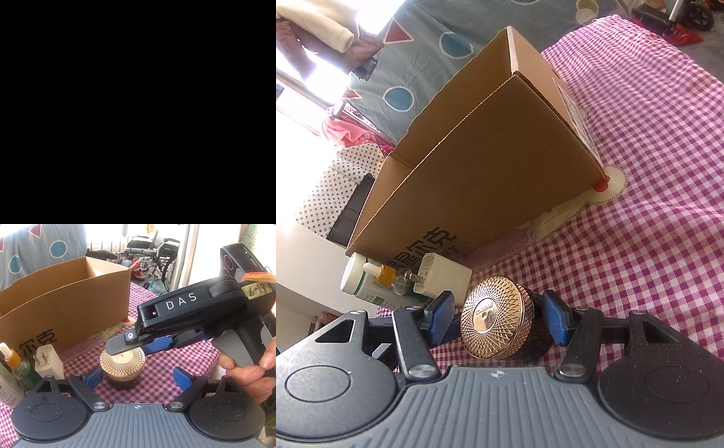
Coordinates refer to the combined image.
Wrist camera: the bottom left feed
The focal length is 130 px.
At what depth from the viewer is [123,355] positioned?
149 millimetres

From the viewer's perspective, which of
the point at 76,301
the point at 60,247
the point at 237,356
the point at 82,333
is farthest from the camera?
the point at 60,247

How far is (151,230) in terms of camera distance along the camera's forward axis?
55.92 inches

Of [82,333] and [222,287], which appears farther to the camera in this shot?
[82,333]

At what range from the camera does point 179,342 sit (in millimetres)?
159

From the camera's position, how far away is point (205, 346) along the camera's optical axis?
0.234m

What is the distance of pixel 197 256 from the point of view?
810 mm

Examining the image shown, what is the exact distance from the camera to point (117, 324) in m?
0.256

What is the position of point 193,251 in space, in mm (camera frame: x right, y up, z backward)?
(437, 696, -800)

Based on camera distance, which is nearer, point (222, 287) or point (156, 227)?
point (222, 287)

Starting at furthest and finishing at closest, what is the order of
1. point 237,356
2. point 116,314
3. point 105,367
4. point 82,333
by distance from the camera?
point 116,314 → point 82,333 → point 105,367 → point 237,356

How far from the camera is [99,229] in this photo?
1.093 metres

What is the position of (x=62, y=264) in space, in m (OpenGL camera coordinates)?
(-0.201, 0.193, -0.256)

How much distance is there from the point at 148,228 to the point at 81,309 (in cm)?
202.6

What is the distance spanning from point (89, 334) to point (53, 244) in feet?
4.549

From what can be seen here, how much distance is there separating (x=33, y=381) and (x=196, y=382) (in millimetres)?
185

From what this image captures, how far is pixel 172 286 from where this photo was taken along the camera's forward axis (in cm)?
113.5

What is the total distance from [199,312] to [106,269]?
0.787 feet

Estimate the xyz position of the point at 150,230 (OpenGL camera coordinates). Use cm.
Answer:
(18.8, 160.2, -143.2)

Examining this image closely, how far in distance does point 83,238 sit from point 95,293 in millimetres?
1450

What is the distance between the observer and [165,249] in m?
0.976

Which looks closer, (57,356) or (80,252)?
(57,356)
